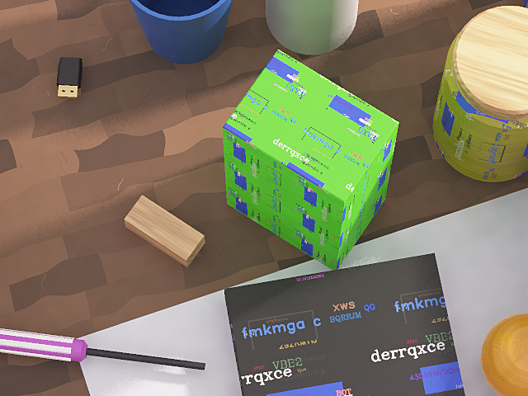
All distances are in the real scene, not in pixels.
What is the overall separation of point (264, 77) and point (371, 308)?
0.636ft

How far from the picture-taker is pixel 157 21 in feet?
4.391

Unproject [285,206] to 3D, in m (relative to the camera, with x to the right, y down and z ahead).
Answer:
(0.015, 0.006, 1.316)

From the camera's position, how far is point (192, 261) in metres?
1.385

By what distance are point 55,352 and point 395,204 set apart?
0.874 ft

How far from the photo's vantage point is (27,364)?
1.360 m

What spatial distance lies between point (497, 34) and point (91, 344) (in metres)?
0.356

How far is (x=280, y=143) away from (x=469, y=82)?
139 millimetres

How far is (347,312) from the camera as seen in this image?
1.347 m

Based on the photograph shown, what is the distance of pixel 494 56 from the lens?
129.1 centimetres

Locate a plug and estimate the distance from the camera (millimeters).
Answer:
(69,77), 1422 millimeters

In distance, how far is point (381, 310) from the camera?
4.422ft

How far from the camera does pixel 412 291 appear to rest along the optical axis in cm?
135.2

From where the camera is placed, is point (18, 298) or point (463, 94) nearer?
point (463, 94)

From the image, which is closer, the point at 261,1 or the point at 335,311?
the point at 335,311

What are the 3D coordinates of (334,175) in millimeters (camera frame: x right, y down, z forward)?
(45, -15, 1238)

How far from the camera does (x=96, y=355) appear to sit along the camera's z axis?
1352 millimetres
